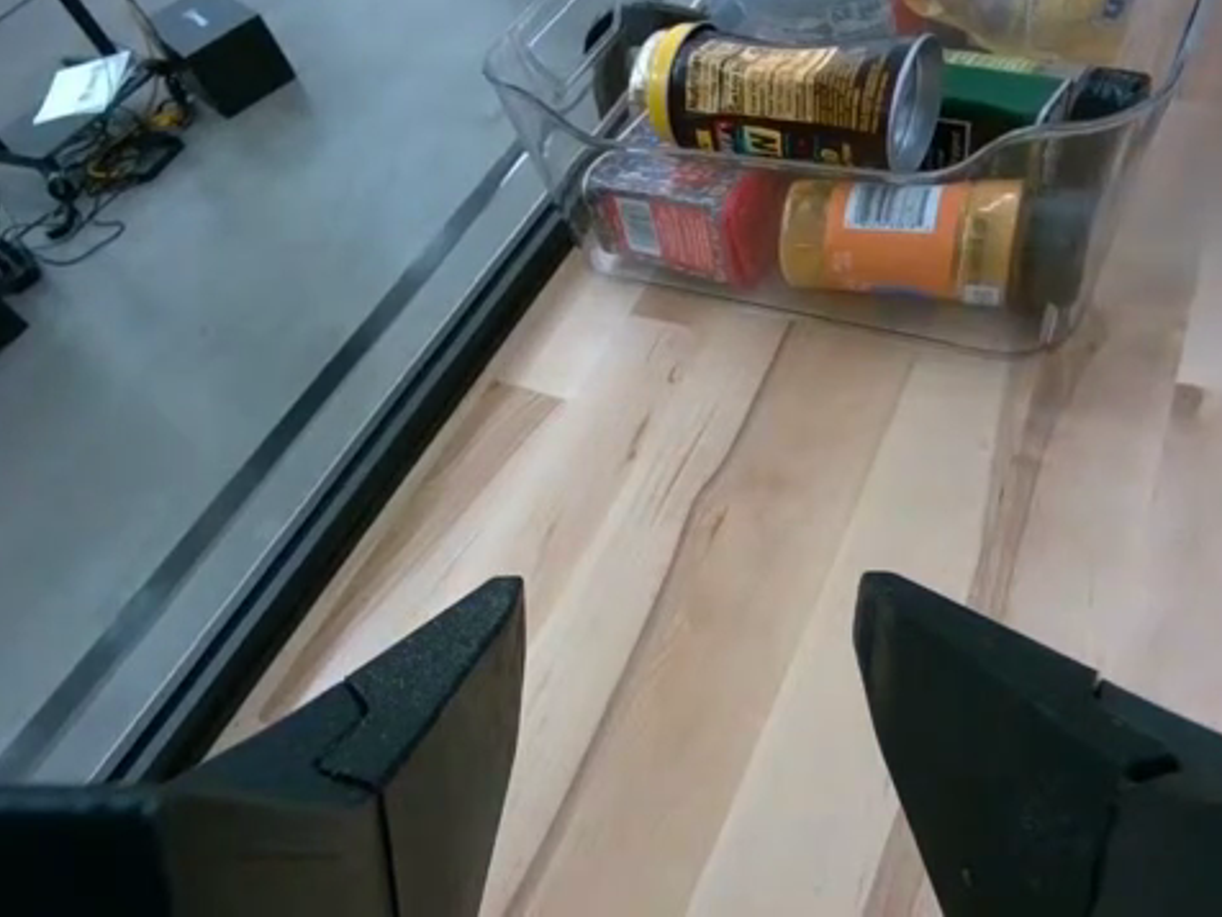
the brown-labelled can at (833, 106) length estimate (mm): 123
